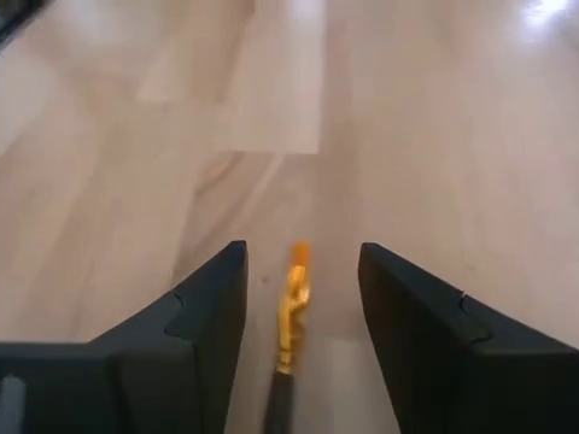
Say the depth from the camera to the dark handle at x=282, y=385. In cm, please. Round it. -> ~10 centimeters
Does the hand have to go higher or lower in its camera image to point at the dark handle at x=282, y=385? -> down
